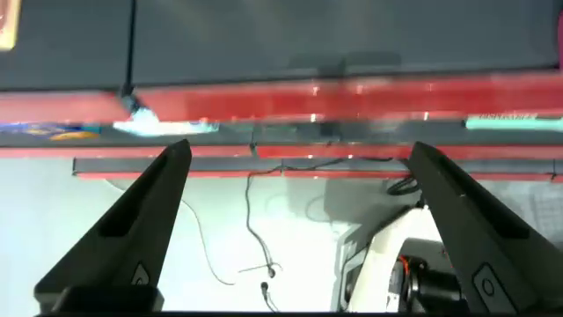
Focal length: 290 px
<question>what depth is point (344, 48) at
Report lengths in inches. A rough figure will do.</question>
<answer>9 inches</answer>
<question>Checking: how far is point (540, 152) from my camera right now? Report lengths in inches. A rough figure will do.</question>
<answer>23 inches</answer>
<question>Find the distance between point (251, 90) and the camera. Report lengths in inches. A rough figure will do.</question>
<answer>9 inches</answer>
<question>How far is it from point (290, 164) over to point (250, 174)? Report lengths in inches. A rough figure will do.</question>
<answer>6 inches</answer>
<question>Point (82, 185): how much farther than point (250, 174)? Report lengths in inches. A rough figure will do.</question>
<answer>7 inches</answer>
